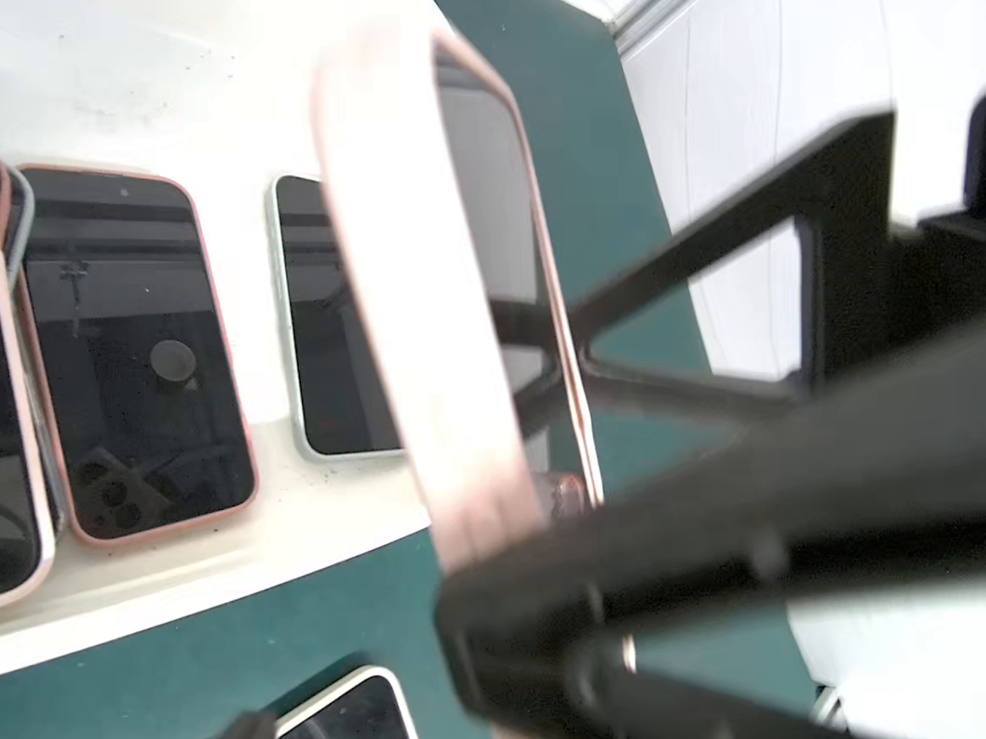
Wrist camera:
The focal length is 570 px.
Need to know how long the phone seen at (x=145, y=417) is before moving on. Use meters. 0.148 m.
